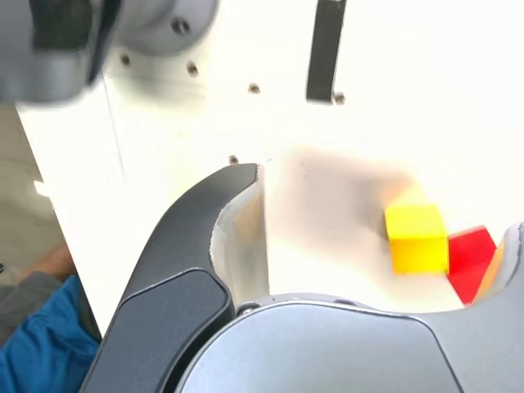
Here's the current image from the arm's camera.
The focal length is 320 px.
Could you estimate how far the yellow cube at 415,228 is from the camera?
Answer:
approximately 24.2 centimetres
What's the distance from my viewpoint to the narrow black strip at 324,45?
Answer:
approximately 21.9 centimetres
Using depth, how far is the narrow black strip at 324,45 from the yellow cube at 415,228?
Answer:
approximately 15.0 centimetres
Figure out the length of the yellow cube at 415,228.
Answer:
approximately 5.9 centimetres
